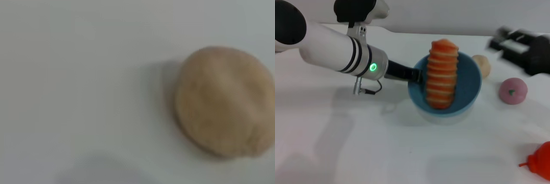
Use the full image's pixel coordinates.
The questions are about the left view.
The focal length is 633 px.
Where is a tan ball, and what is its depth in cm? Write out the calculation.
Location: (228, 101)
Opposite edges: (228, 48), (228, 156)
Size in the image = 156 - 48 = 108 px
True size ≈ 6.0 cm
Depth = focal length · true size / size in the image = 633 · 6.0 / 108 = 35.2 cm
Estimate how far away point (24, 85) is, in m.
0.332
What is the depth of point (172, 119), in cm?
36.6
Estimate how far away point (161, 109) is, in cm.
36.6
